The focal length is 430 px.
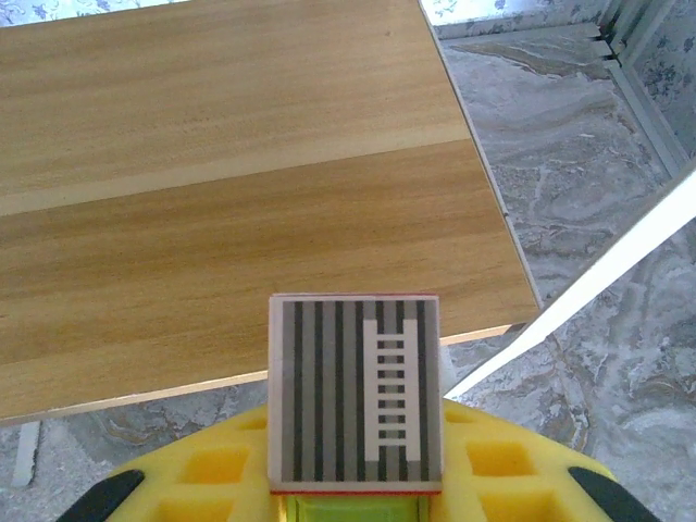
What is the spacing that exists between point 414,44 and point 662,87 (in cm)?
38.7

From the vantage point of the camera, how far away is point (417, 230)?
0.155 m

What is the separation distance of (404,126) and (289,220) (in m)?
0.063

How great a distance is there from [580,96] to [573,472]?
423 millimetres

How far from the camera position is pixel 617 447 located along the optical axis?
0.267 metres

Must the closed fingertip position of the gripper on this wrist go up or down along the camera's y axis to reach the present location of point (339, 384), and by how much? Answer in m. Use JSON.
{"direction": "up", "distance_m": 0.017}

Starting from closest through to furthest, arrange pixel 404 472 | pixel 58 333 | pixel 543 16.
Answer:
pixel 404 472
pixel 58 333
pixel 543 16

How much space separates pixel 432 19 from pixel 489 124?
0.474 ft

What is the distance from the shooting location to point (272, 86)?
0.190 m

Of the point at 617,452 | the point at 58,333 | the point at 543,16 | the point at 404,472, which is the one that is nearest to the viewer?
the point at 404,472

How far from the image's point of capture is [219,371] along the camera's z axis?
136mm

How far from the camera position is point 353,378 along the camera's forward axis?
6.5 centimetres

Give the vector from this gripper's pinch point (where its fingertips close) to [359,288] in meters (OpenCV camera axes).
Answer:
(0.002, -0.026, 0.053)

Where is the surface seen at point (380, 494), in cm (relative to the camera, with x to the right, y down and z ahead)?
(0.5, 3.4, 6.2)

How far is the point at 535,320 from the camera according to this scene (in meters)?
0.123

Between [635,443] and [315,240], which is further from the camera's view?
[635,443]

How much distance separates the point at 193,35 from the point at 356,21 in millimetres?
81

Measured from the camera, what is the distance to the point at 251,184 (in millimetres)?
167

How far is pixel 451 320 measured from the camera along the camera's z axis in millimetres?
140

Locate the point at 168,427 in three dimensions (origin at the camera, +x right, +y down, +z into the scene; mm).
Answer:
(-121, 111, 282)

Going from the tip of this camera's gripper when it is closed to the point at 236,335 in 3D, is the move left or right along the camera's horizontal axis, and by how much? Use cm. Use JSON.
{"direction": "left", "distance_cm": 3.8}

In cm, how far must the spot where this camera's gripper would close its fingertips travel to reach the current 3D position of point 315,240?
7.6

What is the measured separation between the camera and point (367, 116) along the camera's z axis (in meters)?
0.180

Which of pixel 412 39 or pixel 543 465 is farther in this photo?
pixel 412 39

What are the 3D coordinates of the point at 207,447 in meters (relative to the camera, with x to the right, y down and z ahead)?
(-0.024, 0.032, 0.072)

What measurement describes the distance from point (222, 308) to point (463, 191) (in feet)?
0.322

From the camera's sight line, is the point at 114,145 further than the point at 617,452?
No
